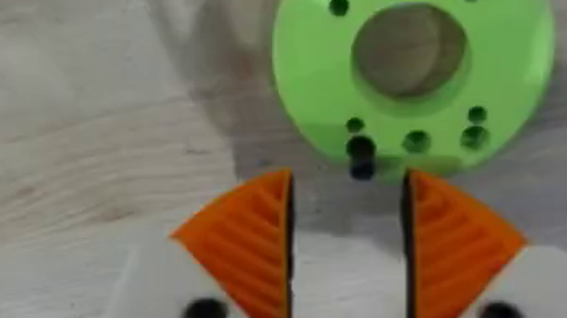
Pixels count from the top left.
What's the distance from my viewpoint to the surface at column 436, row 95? 20 centimetres
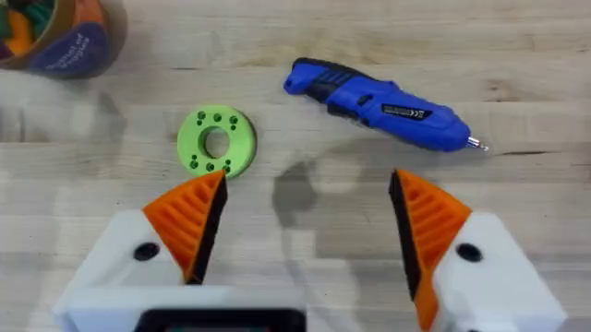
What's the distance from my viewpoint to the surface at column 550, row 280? 37 centimetres
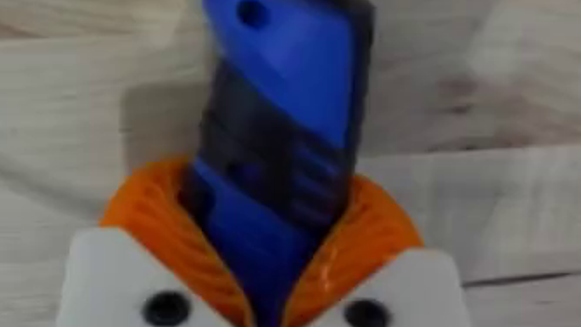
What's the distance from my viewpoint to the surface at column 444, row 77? 20 centimetres
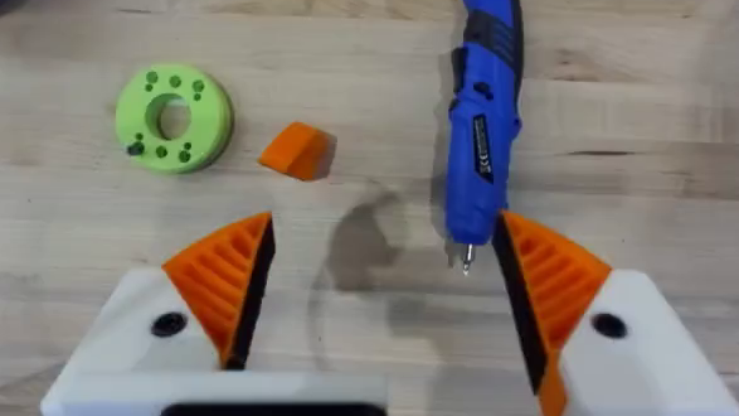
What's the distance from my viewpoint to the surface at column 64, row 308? 40 centimetres
